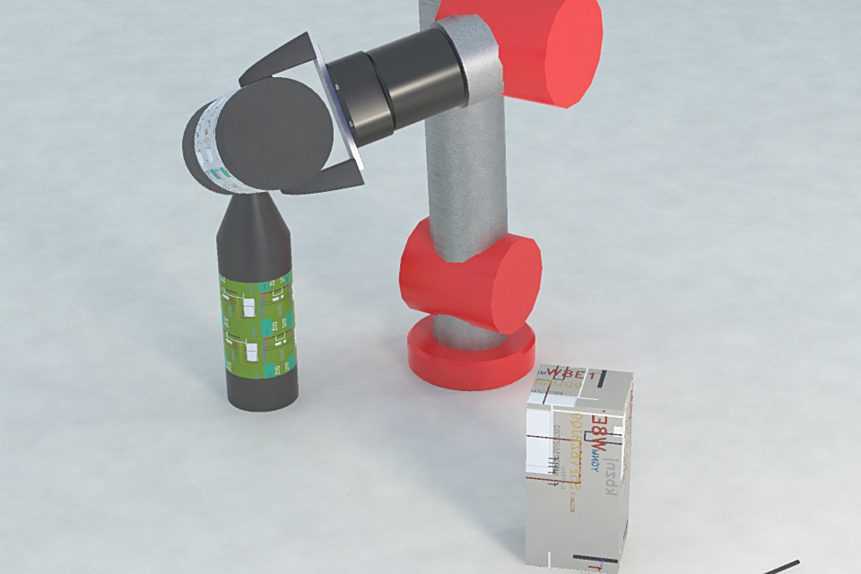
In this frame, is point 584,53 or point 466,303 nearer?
point 584,53

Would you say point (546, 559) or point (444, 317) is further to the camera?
point (444, 317)

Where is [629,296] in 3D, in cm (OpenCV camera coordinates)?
(23.4, 1.1, 214.6)

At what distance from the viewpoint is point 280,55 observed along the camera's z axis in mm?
1575

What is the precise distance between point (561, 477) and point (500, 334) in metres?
0.380

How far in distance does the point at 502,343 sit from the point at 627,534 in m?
0.338

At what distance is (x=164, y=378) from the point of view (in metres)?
1.979

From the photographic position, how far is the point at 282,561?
65.38 inches

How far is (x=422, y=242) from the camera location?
6.342 feet

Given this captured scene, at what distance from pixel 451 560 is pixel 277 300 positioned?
1.175 feet

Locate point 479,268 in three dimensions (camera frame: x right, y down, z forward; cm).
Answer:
(5.1, -1.9, 189.4)

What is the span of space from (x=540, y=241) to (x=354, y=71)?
29.74 inches

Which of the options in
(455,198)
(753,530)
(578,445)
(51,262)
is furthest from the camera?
(51,262)

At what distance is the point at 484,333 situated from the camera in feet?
6.379

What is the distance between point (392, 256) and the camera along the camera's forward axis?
88.82 inches

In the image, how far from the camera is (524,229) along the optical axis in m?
2.327

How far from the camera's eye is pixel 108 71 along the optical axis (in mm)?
2911
